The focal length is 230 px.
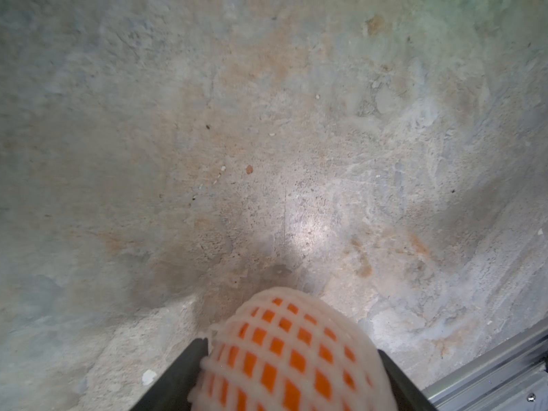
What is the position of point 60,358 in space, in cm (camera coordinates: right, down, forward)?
(-9.7, 6.5, 10.5)

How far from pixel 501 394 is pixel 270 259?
30.2 cm

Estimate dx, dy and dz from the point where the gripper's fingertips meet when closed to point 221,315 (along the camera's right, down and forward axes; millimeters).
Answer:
(-32, 1, 28)

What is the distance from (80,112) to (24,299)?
2.97 inches

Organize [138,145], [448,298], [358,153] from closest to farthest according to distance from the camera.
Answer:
[138,145]
[358,153]
[448,298]

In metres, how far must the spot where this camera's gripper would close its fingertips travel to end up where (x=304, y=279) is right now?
0.04

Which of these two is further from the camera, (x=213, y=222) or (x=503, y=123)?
(x=503, y=123)

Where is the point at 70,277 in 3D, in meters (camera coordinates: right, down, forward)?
(-0.086, 0.028, 0.099)

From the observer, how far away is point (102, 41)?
8.5cm

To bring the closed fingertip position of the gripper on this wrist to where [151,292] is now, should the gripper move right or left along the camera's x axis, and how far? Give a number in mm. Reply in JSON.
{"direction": "left", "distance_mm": 61}

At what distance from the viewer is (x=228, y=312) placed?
0.400ft

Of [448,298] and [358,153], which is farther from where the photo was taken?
[448,298]

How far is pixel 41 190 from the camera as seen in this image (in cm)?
9.0

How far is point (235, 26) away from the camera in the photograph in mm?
94

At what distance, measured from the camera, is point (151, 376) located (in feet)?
0.39

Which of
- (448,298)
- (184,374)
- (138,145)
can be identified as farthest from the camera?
(448,298)

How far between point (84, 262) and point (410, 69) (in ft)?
0.58

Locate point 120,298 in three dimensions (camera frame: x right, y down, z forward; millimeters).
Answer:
(-70, 40, 106)

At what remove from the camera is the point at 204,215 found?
108mm

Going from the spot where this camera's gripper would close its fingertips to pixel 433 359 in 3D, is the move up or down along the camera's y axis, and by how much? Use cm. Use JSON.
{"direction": "down", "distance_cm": 6.5}

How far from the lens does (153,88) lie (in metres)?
0.09

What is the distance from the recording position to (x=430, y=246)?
150mm

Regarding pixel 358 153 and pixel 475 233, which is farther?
pixel 475 233

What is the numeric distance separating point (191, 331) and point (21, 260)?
75 mm

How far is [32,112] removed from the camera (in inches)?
3.32

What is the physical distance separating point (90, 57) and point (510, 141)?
0.756 ft

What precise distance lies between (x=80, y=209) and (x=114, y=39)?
6.1 centimetres
